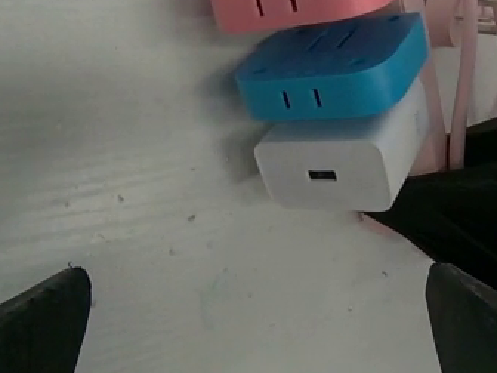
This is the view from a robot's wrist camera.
If a level laser beam moves downward across the image from its top, which of the blue plug near (333, 70) or the white plug near (340, 151) does it cross first?
the blue plug
To slide the blue plug near (333, 70) toward the centre of the photo, which side of it should I push, right or left?
right
Pushing the blue plug near (333, 70) from its left side in the image, would it travel toward the middle or the edge of the photo?
the edge
If the photo is trimmed a little at a time from the top, which of the blue plug near (333, 70) or the white plug near (340, 151) gets cut off first?
the blue plug
